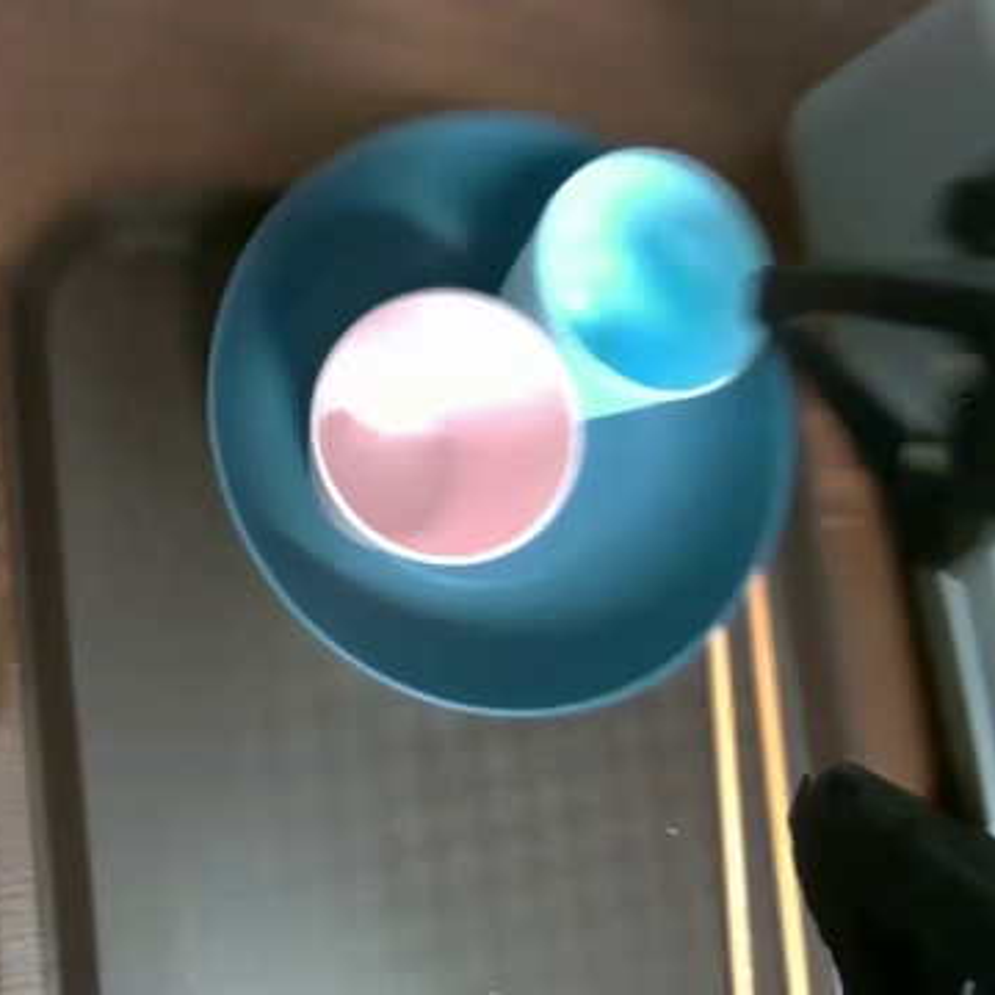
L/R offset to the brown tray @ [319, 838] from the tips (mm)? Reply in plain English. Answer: 22 mm left.
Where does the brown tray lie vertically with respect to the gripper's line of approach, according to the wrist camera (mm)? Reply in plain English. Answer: Move 169 mm down.
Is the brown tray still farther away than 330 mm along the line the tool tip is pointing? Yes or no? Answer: No.
